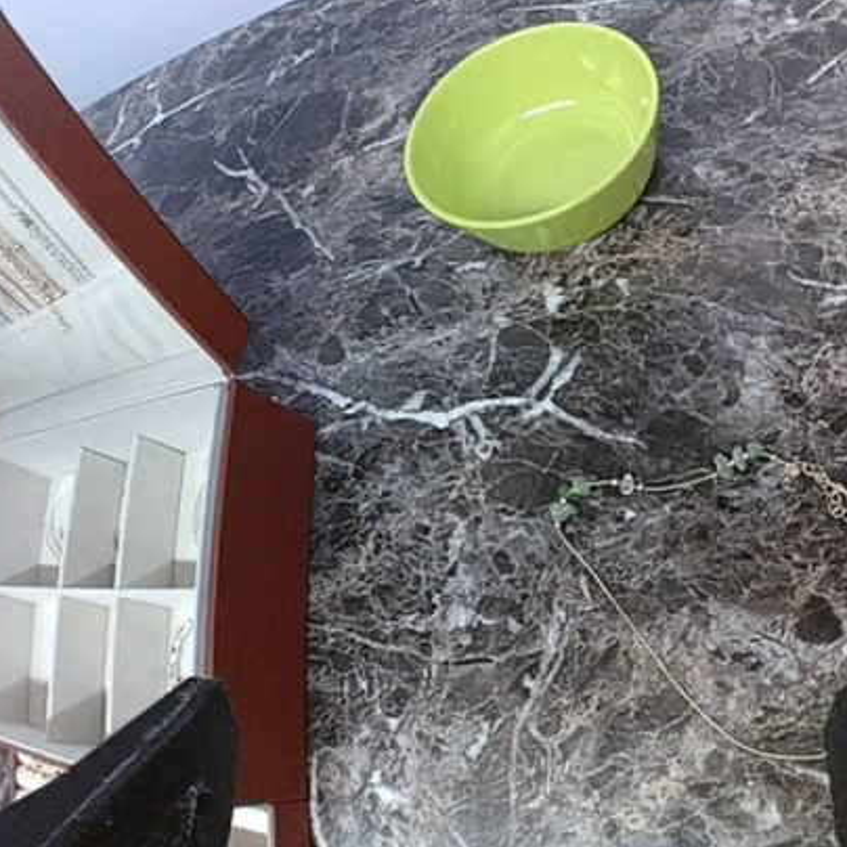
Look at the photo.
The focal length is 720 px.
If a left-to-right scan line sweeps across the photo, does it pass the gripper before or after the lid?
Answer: after
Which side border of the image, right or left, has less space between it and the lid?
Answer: left
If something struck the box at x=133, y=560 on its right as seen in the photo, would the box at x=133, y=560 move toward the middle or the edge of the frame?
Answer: the edge
